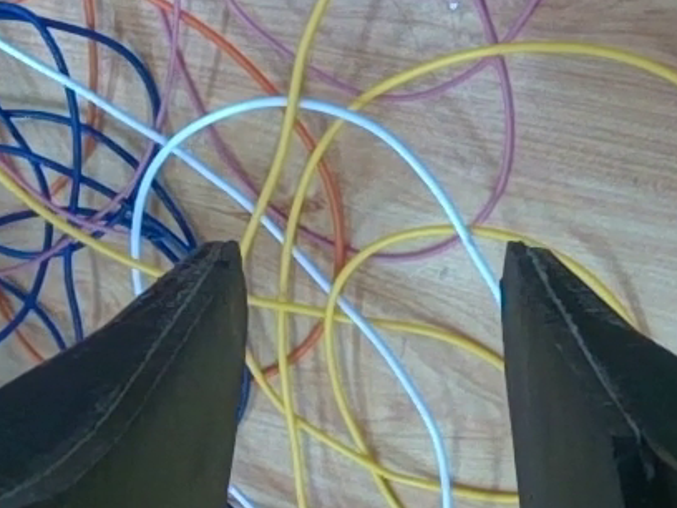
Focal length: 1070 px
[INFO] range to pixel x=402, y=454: 26 centimeters
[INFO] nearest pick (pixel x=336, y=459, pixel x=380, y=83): pixel x=380, y=83
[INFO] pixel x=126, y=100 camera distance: 25 centimeters
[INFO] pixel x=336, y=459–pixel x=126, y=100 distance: 10 centimeters
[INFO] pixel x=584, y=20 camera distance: 20 centimeters
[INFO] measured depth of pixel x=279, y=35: 22 centimeters
